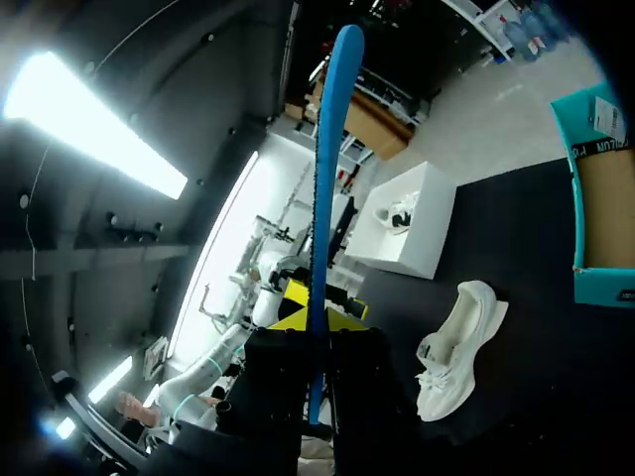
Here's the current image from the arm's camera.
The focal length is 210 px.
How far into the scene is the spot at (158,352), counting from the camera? 337.7 cm.
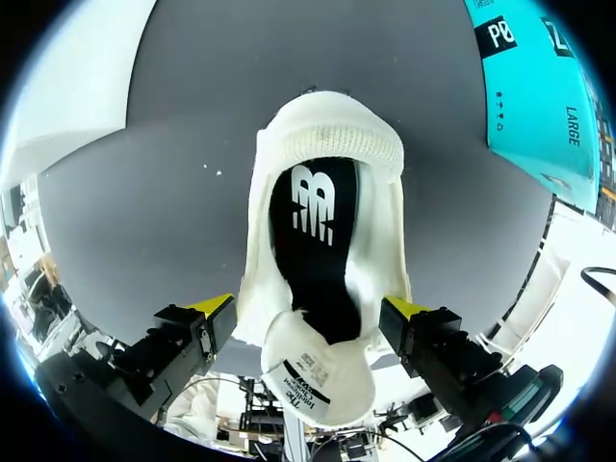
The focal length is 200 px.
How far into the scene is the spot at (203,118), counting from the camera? 13.9 cm.
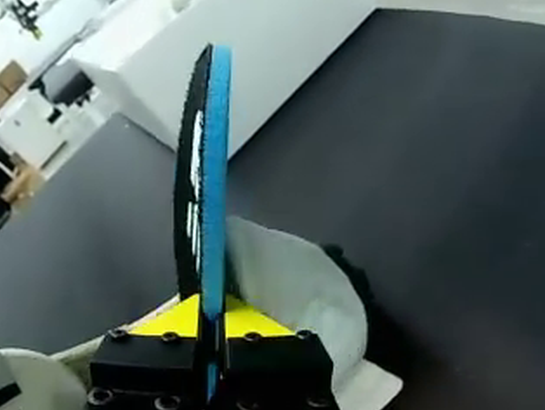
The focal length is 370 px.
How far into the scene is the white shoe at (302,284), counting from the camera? 13.3 cm.
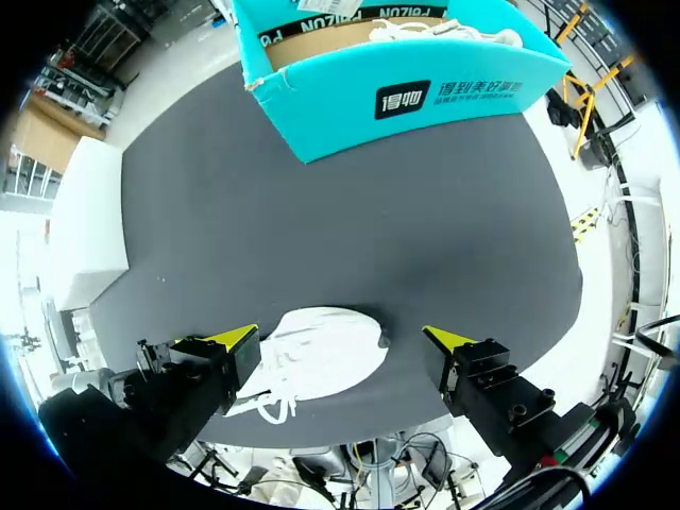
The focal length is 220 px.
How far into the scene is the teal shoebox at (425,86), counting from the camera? 16.3 cm.
